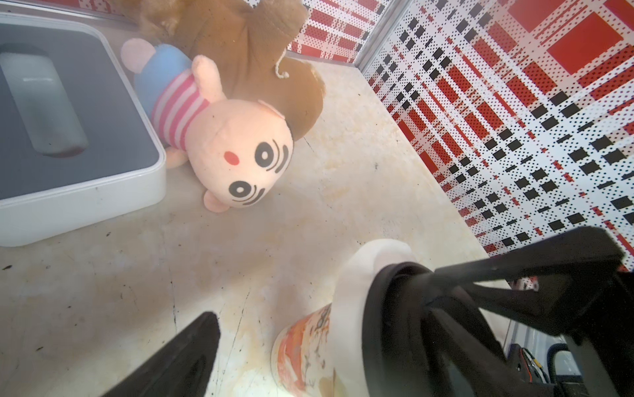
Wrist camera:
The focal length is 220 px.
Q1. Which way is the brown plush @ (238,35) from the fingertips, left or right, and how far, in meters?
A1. 0.093 m to the left

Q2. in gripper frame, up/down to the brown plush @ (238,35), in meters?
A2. 0.127 m up

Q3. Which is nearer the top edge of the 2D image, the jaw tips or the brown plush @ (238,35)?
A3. the brown plush @ (238,35)

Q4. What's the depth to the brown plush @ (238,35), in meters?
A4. 0.252 m

